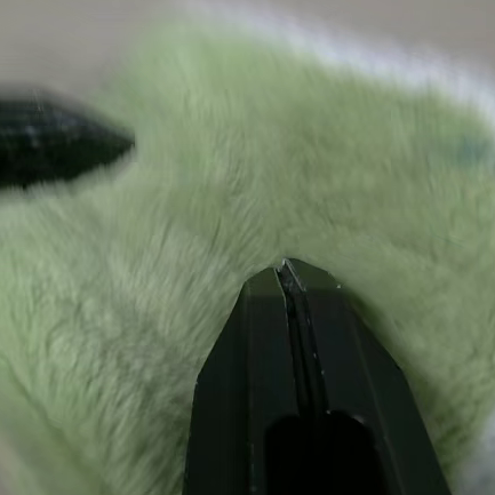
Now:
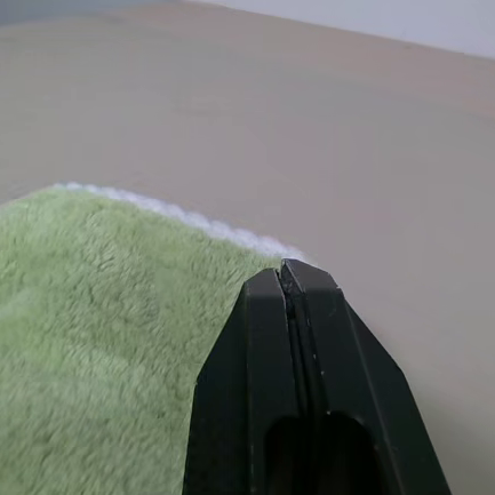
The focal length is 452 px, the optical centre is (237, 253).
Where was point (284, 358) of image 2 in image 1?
on the gripper
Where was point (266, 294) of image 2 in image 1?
on the gripper
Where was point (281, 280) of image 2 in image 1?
on the gripper
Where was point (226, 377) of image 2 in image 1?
on the gripper
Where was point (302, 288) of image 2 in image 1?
on the gripper
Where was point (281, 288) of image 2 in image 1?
on the gripper
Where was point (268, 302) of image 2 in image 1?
on the gripper
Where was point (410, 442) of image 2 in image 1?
on the gripper
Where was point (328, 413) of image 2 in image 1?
on the gripper
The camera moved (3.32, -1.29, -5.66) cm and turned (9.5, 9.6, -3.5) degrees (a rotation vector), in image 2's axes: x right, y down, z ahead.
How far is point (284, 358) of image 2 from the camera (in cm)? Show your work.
Same point in image 1: it moves with the camera, so can't triangulate
Depth ≈ 6.5 cm
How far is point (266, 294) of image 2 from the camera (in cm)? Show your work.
Same point in image 1: it moves with the camera, so can't triangulate
Depth ≈ 7.8 cm
